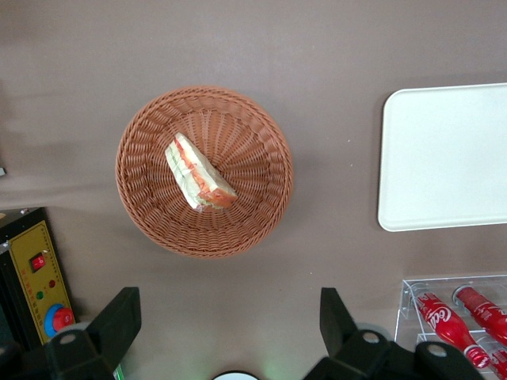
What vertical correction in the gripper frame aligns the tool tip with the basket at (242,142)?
up: 3.1 in
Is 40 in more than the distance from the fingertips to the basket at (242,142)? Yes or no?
yes
